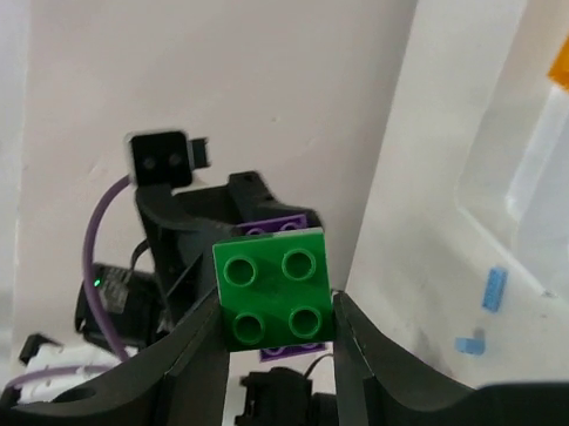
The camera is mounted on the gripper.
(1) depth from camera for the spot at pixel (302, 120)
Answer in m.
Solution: 0.769 meters
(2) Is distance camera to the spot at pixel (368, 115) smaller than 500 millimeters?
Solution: No
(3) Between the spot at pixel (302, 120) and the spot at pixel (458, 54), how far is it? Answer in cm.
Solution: 31.8 centimeters
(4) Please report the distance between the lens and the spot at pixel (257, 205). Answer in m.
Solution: 0.282 meters
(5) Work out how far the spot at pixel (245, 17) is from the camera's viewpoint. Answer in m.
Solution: 0.724 meters
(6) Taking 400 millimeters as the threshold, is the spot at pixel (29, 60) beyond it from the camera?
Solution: Yes
